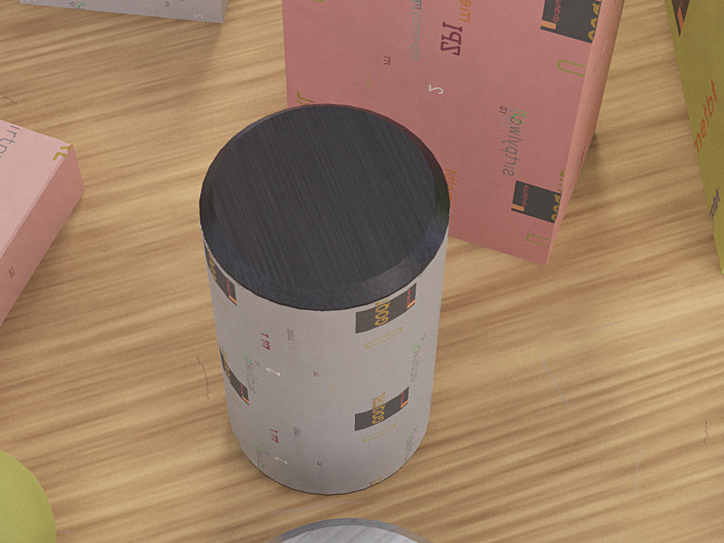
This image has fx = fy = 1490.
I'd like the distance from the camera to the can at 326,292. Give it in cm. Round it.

about 37 cm

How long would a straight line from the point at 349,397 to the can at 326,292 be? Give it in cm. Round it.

about 5 cm

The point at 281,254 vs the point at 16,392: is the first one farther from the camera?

no

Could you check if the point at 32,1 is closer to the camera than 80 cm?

yes

